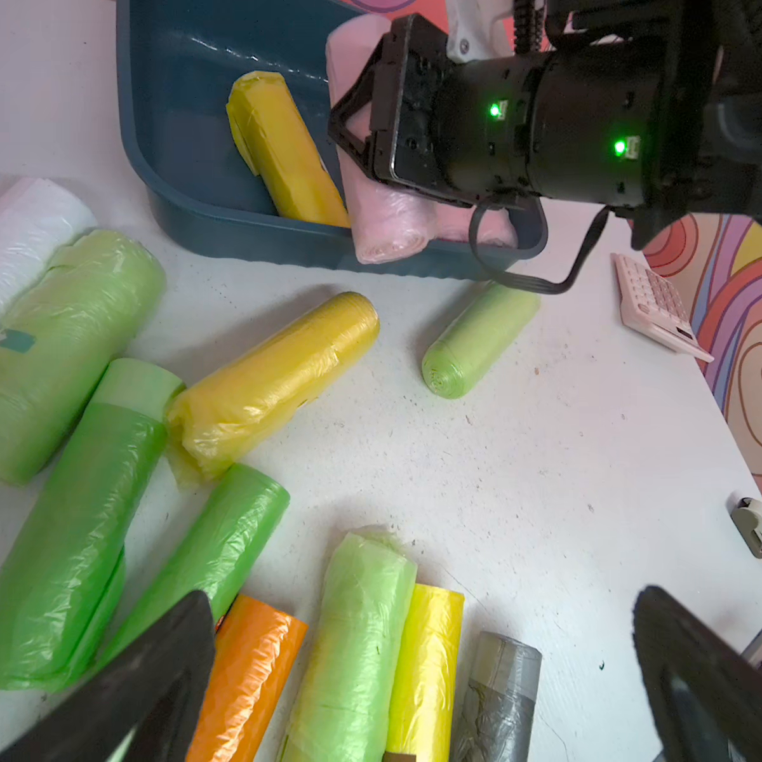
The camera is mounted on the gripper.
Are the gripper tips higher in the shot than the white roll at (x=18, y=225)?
no

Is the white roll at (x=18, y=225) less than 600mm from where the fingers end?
yes

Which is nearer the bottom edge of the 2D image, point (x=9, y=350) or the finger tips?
the finger tips

